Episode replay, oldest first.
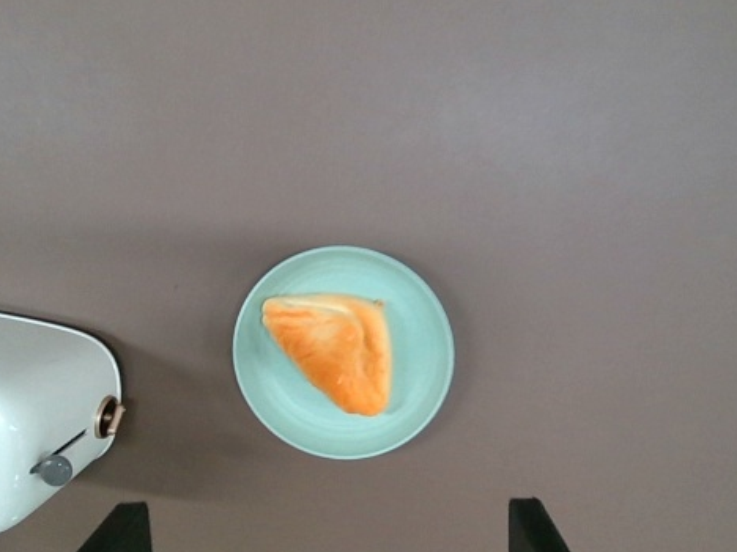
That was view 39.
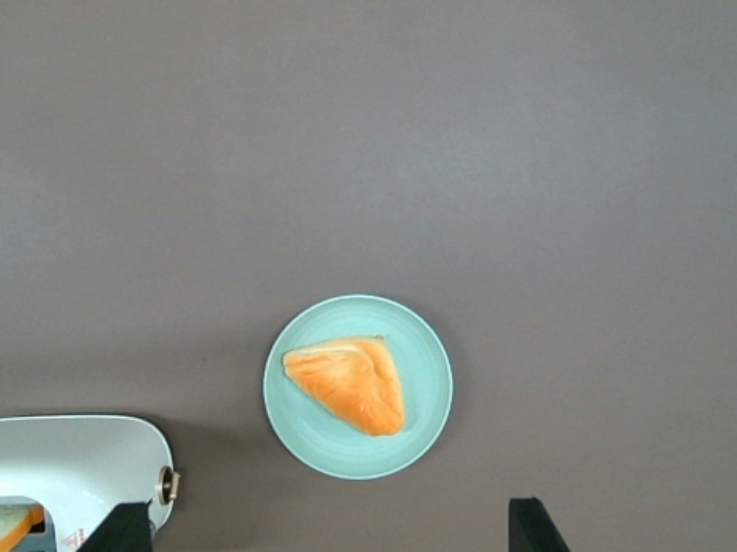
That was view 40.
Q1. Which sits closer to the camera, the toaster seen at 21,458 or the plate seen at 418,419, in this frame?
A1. toaster

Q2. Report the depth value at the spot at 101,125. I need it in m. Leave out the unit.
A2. 0.645

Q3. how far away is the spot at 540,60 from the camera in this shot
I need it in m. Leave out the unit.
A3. 0.646

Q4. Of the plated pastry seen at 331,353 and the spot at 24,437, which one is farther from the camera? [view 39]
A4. plated pastry seen at 331,353

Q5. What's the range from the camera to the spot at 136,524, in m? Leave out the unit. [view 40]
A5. 0.132

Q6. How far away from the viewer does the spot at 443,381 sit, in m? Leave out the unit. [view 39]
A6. 0.555

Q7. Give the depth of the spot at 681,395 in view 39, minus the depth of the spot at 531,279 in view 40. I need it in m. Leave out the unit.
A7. -0.103

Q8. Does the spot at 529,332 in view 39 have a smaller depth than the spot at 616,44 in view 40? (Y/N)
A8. Y.

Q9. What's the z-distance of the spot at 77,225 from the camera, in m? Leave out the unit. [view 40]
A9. 0.651

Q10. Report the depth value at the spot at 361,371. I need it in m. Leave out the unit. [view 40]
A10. 0.619

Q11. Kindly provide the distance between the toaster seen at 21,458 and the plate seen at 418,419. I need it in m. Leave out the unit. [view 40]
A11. 0.384

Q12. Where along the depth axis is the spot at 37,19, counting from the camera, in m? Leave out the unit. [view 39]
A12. 0.543

